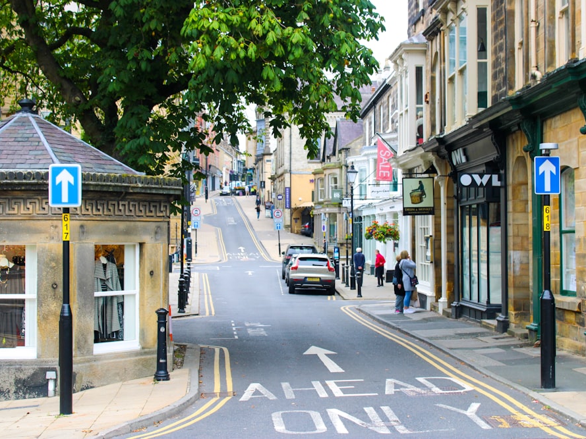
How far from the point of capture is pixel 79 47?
17507mm

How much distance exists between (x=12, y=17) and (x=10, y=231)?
8742 mm

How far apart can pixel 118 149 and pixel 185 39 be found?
260 cm

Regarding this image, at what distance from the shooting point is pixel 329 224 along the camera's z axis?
58.3 meters

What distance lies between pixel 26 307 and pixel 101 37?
644 centimetres

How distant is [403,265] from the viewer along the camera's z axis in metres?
20.7

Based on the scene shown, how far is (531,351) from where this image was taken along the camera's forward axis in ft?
44.0

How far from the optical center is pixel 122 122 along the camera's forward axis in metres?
13.5

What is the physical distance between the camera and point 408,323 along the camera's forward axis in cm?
1906

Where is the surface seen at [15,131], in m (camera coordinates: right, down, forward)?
(-4.58, -1.45, 11.62)

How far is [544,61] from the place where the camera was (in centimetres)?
1384

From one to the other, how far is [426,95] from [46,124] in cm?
1327

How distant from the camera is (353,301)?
27.9m

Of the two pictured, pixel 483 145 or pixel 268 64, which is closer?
pixel 268 64

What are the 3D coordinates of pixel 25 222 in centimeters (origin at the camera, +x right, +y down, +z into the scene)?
(-400, 5, 1050)

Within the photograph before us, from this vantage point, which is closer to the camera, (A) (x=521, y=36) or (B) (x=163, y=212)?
(B) (x=163, y=212)

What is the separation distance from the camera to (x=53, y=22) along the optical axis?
16.2 meters

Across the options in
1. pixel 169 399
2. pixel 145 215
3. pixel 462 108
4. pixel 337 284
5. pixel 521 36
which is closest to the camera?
pixel 169 399

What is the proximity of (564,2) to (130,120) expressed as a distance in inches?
337

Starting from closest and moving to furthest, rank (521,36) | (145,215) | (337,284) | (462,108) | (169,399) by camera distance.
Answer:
1. (169,399)
2. (145,215)
3. (521,36)
4. (462,108)
5. (337,284)

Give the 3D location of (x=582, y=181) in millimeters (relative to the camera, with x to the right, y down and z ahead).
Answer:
(5209, -676, 12498)

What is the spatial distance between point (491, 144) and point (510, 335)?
4.50 metres
